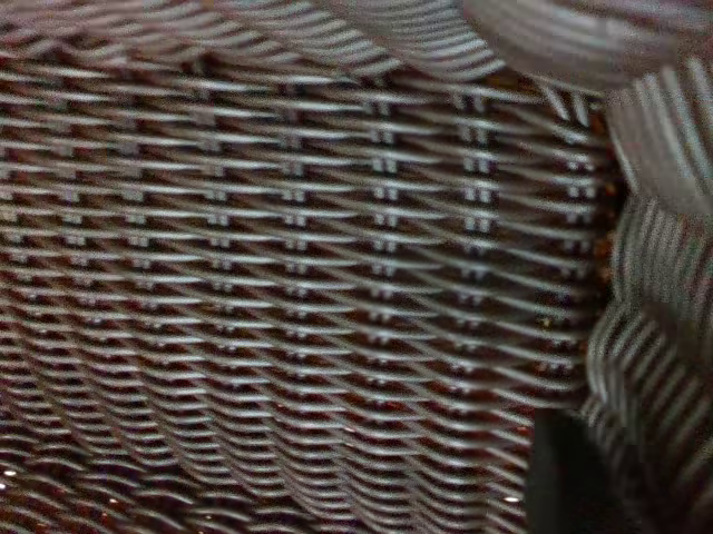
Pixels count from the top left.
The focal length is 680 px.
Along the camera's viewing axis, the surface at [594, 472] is 10.1cm out.
